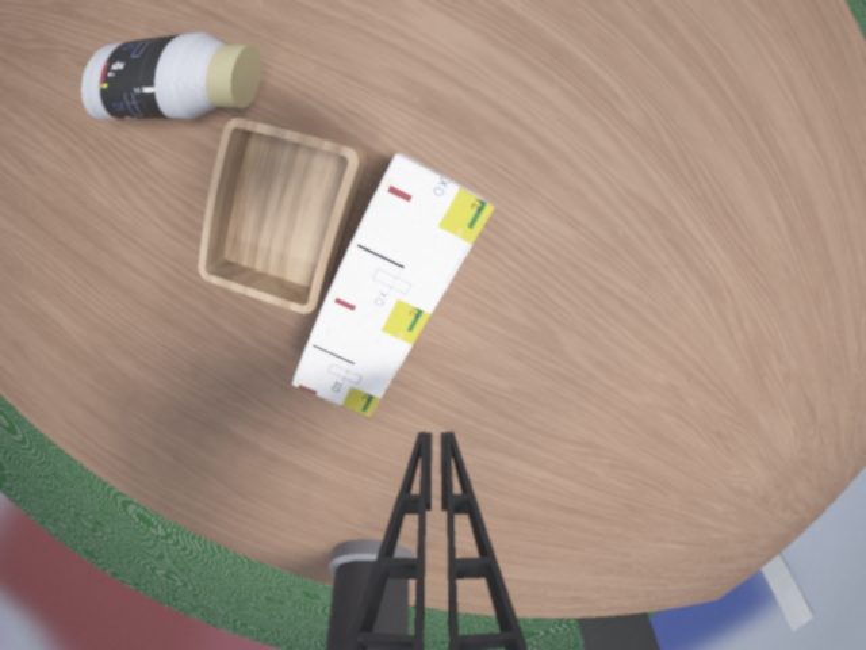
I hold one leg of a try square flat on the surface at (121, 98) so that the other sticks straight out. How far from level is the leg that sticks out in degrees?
59
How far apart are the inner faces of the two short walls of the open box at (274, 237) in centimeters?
7.2
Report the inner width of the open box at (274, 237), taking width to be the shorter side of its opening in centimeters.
5.7
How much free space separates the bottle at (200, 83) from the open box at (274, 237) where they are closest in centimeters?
0.5
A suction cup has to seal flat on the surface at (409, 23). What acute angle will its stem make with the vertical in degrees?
0
